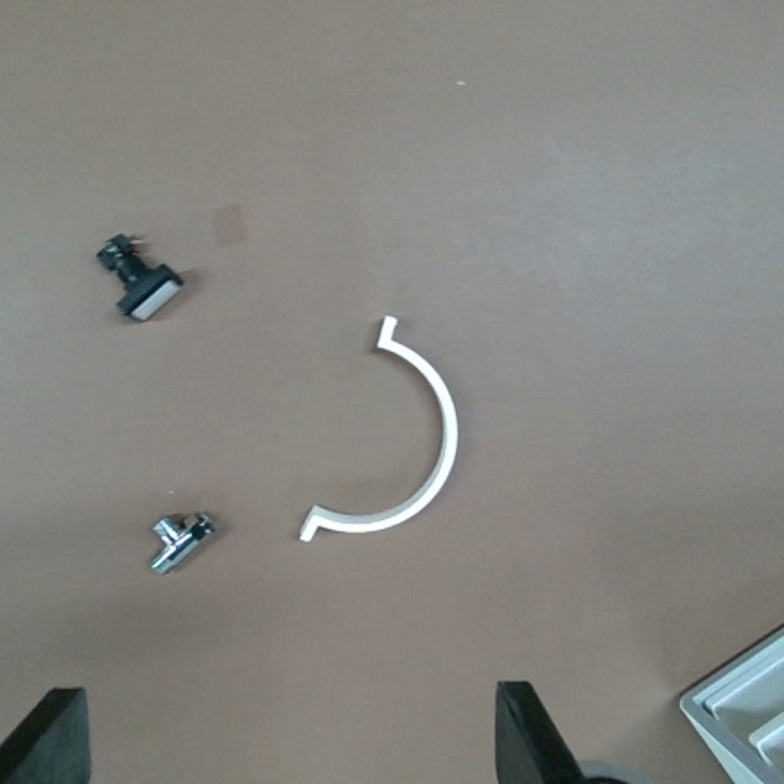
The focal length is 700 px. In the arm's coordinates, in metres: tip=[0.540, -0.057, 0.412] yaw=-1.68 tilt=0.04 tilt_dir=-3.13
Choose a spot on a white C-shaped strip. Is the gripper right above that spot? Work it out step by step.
White C-shaped strip: pixel (320, 519)
Spot straight below the gripper: (324, 448)
Gap right in the image ≈ -0.005 m
Gap up in the image ≈ -0.056 m
Image right, in the arm's axes = (cos(yaw), sin(yaw)) = (cos(-1.68), sin(-1.68)) = (-0.109, -0.994)
Image up, in the arm's axes = (-sin(yaw), cos(yaw)) = (0.994, -0.109)
Move = gap right * image right + gap up * image up = -0.005 * (-0.109, -0.994) + (-0.056) * (0.994, -0.109) = (-0.055, 0.011) m
Goal = tip + move = (0.540, -0.057) + (-0.055, 0.011) = (0.485, -0.046) m
Distance to move = sqrt((-0.055)^2 + 0.011^2) = 0.056 m
Lined up (within 0.02 m)? 0.056 >= 0.02, so no
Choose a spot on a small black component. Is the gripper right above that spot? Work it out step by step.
Small black component: pixel (151, 287)
Spot straight below the gripper: (324, 448)
Gap right in the image ≈ -0.132 m
Gap up in the image ≈ 0.133 m
Image right, in the arm's axes = (cos(yaw), sin(yaw)) = (cos(-1.68), sin(-1.68)) = (-0.109, -0.994)
Image up, in the arm's axes = (-sin(yaw), cos(yaw)) = (0.994, -0.109)
Move = gap right * image right + gap up * image up = -0.132 * (-0.109, -0.994) + 0.133 * (0.994, -0.109) = (0.147, 0.117) m
Goal = tip + move = (0.540, -0.057) + (0.147, 0.117) = (0.687, 0.060) m
Distance to move = sqrt(0.147^2 + 0.117^2) = 0.188 m
Lined up (within 0.02 m)? 0.188 >= 0.02, so no
